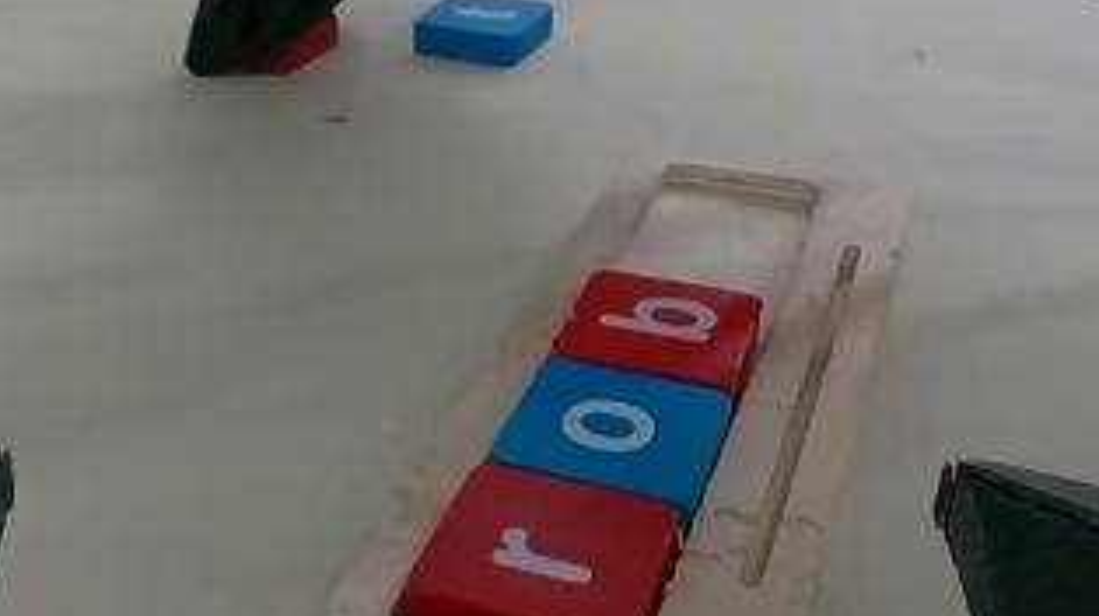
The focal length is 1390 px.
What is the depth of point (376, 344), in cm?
28.5
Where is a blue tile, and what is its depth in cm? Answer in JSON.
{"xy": [477, 26], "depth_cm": 40.6}
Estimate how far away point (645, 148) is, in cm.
36.3
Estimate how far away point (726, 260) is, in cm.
30.7
